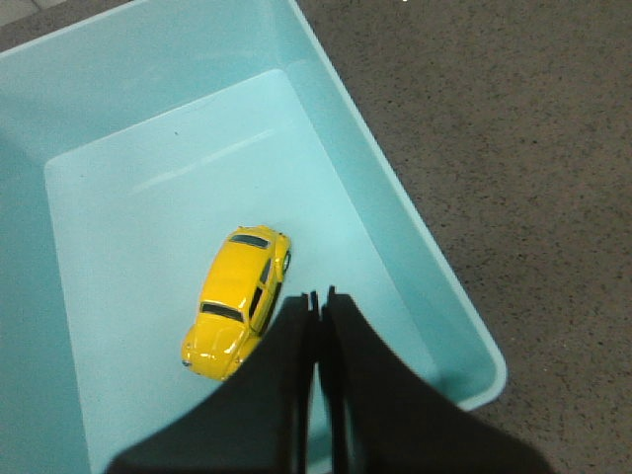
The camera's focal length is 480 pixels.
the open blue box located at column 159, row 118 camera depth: 42 centimetres.
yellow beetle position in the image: column 238, row 301
